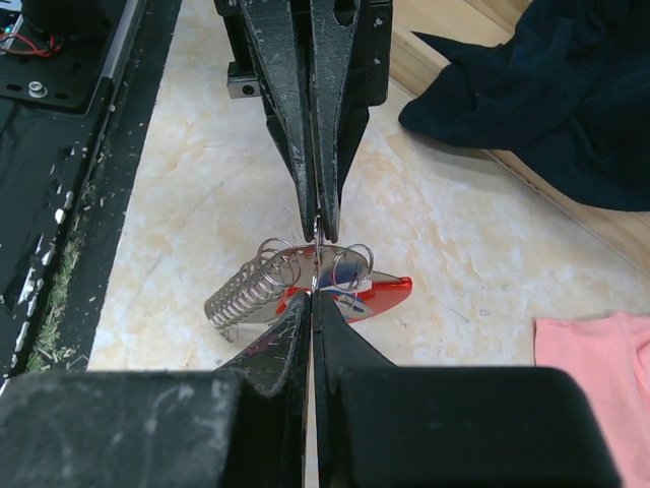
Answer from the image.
> Of the point at <346, 346> and the point at <186, 253>, which sits deeper in the scene?
The point at <186, 253>
> Is it the case that the point at <389, 232> is closer to the camera than the point at <66, 334>? Answer yes or no.
No
> The point at <524, 195> is how far from the camera? Round it.
17 inches
